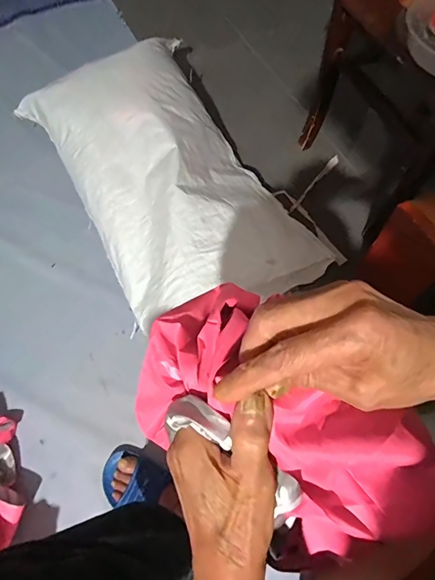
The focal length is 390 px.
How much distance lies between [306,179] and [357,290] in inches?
40.02

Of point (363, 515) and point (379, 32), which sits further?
point (379, 32)

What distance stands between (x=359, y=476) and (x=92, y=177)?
31.14 inches

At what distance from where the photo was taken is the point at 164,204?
81.8 cm

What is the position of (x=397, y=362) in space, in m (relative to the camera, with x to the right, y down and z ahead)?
(0.099, 0.040, 0.217)

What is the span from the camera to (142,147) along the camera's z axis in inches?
33.79

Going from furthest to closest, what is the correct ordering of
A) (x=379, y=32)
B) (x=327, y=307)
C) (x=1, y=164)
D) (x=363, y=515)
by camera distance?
(x=1, y=164) > (x=379, y=32) > (x=363, y=515) > (x=327, y=307)

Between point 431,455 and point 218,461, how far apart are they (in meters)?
0.21

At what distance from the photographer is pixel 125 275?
0.88 meters

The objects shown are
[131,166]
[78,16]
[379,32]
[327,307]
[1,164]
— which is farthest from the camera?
[78,16]

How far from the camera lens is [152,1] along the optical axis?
76.24 inches

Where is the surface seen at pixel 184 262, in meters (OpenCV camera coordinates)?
(-0.065, -0.054, 0.776)

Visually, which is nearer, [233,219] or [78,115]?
[233,219]

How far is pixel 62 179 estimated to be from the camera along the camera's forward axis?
106.4 centimetres

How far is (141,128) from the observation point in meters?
0.86

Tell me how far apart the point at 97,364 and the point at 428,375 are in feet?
2.53

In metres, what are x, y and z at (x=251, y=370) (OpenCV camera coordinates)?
(0.020, 0.048, 0.233)

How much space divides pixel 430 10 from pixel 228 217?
0.52 m

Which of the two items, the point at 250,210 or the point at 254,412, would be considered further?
the point at 250,210

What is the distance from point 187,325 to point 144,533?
0.994ft

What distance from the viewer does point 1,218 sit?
3.391 ft

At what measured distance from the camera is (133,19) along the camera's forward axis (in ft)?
6.49

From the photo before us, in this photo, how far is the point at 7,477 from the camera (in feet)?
2.47
